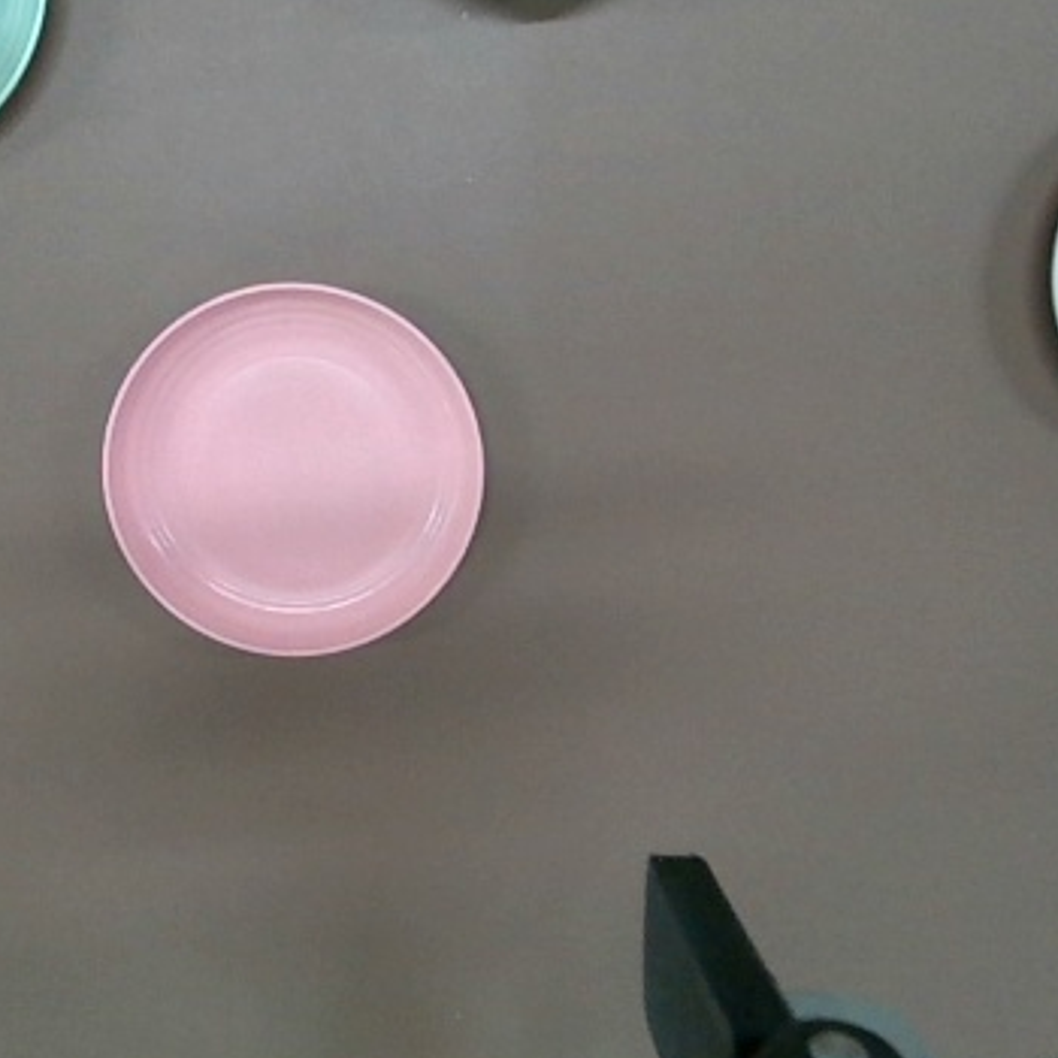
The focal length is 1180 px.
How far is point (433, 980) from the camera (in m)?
0.69
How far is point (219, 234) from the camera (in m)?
0.61
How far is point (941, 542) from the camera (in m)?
0.65
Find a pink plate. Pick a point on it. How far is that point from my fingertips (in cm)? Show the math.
Where the fingertips would meet: pixel (304, 882), depth ≈ 16.4 cm
Pink plate: pixel (291, 473), depth ≈ 63.3 cm
Forward = object depth - fingertip depth = 63.3 - 16.4 = 46.9 cm
Right of the fingertips ≈ -3.6 cm
Down from the fingertips ≈ -4.4 cm
Straight-line distance = √(forward² + right² + down²) = √(46.9² + (-3.6)² + (-4.4)²) = 47.2 cm
